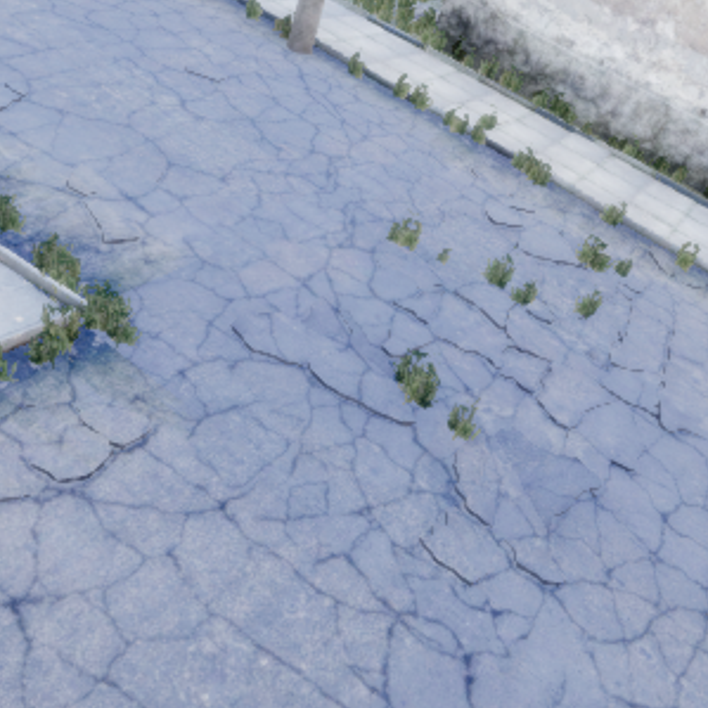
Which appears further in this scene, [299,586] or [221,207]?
[221,207]

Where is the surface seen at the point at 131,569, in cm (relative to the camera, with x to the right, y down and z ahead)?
(-158, 153, 584)

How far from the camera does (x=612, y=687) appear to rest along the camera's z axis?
616cm

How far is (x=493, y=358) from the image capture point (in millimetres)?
8817

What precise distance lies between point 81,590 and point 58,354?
2.30 m

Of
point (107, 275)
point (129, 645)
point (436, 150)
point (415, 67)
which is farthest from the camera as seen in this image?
point (415, 67)

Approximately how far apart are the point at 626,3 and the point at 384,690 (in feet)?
47.2

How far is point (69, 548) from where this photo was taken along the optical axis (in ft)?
19.2

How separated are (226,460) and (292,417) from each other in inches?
33.1

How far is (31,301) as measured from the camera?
756 centimetres

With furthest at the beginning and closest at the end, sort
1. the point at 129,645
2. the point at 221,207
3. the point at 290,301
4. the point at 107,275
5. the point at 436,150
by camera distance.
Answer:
the point at 436,150 > the point at 221,207 > the point at 290,301 > the point at 107,275 > the point at 129,645

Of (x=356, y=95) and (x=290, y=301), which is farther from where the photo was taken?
(x=356, y=95)

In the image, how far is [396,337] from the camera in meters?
8.68

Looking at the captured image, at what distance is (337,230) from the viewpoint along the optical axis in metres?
10.1

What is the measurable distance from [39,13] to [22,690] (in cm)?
1101

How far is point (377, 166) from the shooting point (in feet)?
39.0

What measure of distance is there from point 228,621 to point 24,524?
165 cm

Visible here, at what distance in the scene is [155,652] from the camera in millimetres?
5453

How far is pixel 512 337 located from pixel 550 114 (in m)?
8.77

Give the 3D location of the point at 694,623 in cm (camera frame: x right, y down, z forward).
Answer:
(313, 243, 686)

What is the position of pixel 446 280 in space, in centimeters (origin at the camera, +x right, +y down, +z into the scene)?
(126, -102, 996)

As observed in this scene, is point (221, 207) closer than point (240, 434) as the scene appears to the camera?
No

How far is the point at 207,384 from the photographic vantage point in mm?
7396
